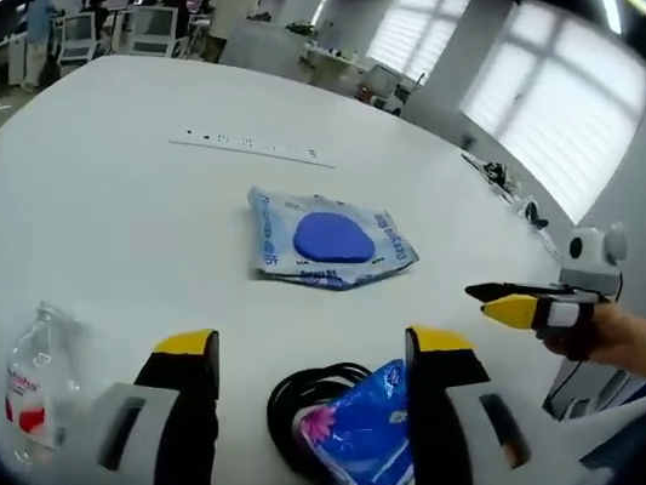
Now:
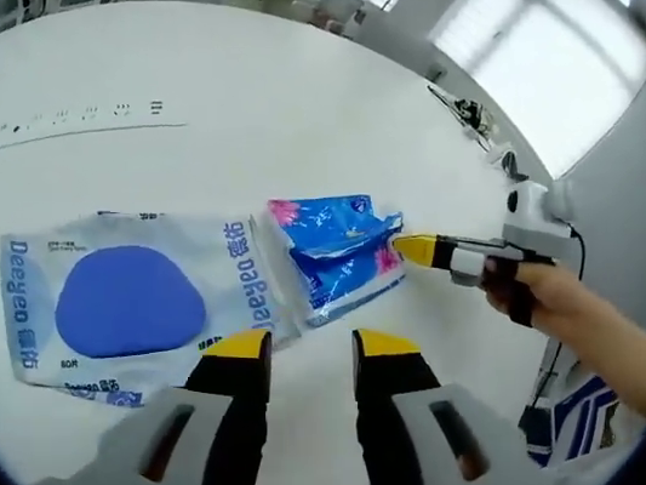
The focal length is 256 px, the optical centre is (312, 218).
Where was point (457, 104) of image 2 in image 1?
[485, 167]
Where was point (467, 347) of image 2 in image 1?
hidden
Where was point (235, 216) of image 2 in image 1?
[377, 211]
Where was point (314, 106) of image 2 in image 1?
[393, 167]
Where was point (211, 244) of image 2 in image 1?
[370, 220]
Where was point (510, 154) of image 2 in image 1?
[532, 204]
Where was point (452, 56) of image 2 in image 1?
[481, 123]
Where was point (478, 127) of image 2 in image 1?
[503, 185]
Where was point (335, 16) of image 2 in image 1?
[378, 92]
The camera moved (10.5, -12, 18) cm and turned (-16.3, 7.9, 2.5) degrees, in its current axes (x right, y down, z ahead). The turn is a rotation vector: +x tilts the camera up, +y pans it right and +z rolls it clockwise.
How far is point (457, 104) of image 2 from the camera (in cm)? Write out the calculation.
Match in image 1: (485, 167)
Lens distortion: too large to triangulate
Depth ≈ 106.6 cm
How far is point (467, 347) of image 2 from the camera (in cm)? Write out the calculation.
Match in image 1: hidden, so can't triangulate
Depth ≈ 24.7 cm
